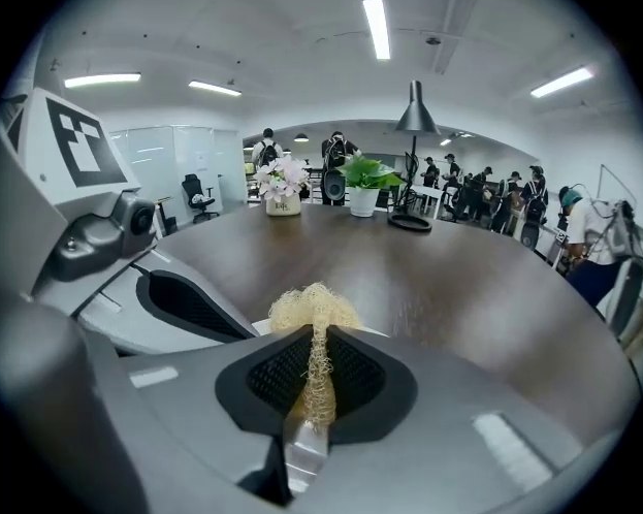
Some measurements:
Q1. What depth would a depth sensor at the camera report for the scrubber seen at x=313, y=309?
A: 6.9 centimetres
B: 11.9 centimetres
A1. B

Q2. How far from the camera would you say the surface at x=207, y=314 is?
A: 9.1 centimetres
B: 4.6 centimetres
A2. A

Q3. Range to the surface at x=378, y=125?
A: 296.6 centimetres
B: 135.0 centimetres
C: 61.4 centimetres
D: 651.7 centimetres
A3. A

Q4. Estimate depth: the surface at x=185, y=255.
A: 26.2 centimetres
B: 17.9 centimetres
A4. A

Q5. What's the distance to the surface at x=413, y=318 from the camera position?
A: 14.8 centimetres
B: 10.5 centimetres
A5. A

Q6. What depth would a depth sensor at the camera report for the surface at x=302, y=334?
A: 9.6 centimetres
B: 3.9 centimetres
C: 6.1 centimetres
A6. A

